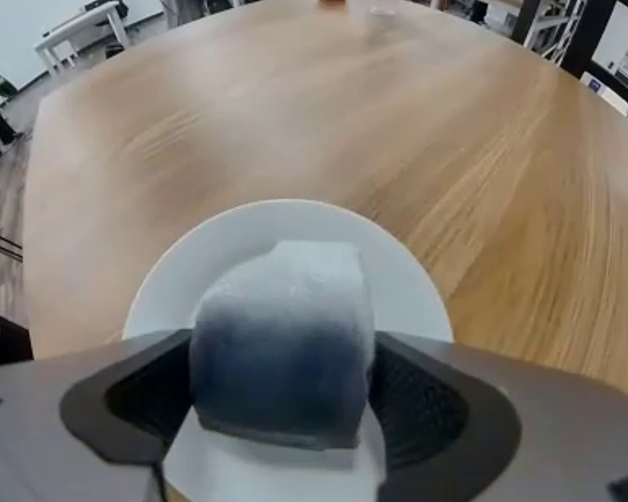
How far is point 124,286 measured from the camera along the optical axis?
13.1cm

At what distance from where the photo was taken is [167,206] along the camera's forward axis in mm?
156

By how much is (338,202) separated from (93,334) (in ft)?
0.588

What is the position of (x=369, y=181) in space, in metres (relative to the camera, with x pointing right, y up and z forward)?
(0.040, 0.048, 0.168)

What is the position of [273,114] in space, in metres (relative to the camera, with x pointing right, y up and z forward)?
(-0.035, 0.122, 0.198)

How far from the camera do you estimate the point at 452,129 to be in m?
0.196

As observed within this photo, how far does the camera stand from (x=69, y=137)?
0.631 feet

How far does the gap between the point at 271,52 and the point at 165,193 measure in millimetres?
244

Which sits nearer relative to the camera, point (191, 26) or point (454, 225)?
point (454, 225)

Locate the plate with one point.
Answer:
(411, 274)

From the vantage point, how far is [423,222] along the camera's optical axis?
0.511ft

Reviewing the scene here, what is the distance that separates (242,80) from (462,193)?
245mm

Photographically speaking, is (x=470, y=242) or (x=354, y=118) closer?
(x=470, y=242)

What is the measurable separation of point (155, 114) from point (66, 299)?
0.654ft

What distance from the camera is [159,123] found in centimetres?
19.6

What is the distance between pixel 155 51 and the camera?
0.931ft

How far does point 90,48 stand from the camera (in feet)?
8.312
